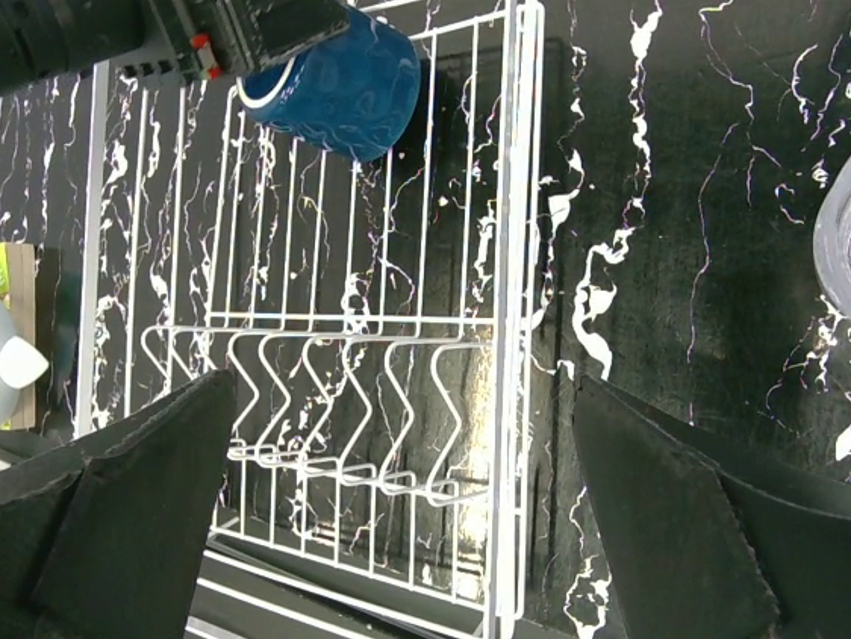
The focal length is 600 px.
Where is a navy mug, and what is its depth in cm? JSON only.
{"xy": [347, 91], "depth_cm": 34.9}
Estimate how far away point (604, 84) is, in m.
0.354
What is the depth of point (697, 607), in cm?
8.5
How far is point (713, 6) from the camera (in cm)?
32.6
